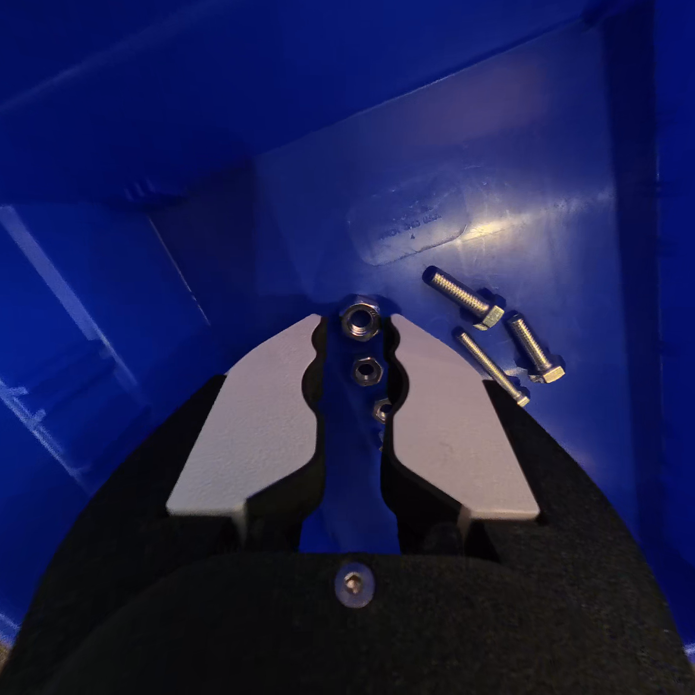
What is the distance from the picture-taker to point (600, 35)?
0.355 feet

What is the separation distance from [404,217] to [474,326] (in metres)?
0.052

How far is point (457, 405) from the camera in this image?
0.282 ft

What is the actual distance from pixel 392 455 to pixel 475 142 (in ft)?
0.372

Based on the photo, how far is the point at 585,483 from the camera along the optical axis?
0.067m

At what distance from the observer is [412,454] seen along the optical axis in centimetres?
7.3

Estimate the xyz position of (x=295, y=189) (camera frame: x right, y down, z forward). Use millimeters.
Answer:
(-19, -59, 129)

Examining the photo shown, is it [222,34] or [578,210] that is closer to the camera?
[222,34]

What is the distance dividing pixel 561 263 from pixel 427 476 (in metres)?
0.116

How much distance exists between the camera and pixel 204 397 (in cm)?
8.8

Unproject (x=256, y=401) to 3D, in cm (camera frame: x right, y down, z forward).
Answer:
(-2.2, 1.3, 8.7)

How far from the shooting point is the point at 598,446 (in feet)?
0.575

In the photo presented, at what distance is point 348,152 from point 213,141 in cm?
4.8

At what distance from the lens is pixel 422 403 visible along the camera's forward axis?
0.086 metres

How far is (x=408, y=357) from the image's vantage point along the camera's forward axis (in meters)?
0.102

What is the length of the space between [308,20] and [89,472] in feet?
0.354

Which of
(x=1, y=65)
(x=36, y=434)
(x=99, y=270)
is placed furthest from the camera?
(x=99, y=270)

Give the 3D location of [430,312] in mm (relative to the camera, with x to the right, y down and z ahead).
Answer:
(36, -15, 147)

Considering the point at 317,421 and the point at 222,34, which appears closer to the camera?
the point at 222,34

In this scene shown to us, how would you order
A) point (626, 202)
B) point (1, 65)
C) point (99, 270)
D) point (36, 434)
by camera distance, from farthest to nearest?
point (626, 202) > point (99, 270) > point (36, 434) > point (1, 65)

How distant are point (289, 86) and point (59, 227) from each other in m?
0.072

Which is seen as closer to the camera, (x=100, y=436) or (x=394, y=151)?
(x=100, y=436)

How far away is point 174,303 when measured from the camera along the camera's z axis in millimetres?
134
